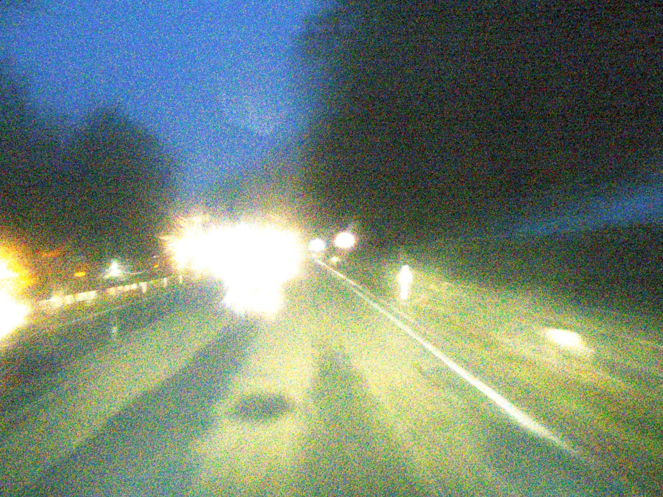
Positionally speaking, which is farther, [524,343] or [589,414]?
[524,343]

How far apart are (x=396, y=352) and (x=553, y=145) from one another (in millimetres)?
8746

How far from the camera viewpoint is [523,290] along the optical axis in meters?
11.3

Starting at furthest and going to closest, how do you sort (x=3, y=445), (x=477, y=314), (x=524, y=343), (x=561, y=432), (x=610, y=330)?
1. (x=477, y=314)
2. (x=524, y=343)
3. (x=610, y=330)
4. (x=561, y=432)
5. (x=3, y=445)

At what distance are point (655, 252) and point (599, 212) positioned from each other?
386cm

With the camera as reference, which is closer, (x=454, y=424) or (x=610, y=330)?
(x=454, y=424)

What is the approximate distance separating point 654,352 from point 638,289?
784mm

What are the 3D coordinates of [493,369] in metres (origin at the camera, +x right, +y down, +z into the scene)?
(2.06, 1.47, 9.28)

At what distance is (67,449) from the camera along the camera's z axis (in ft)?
18.8

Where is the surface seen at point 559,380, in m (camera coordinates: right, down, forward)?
(2.47, 1.36, 7.91)

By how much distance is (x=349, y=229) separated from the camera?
60346 mm

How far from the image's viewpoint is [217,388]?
8.09m

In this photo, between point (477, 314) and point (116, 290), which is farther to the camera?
point (116, 290)

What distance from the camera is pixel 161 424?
6.36 meters

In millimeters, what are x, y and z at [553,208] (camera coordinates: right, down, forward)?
(4073, -701, 13383)

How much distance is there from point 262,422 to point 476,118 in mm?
18820

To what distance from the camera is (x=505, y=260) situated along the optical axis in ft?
41.2

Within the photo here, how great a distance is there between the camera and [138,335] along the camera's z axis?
13.1 metres

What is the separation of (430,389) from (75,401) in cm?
382

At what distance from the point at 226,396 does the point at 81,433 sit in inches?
68.8

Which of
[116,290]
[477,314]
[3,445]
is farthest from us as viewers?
[116,290]

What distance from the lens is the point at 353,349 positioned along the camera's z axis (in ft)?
37.1

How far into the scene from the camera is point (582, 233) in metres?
9.21
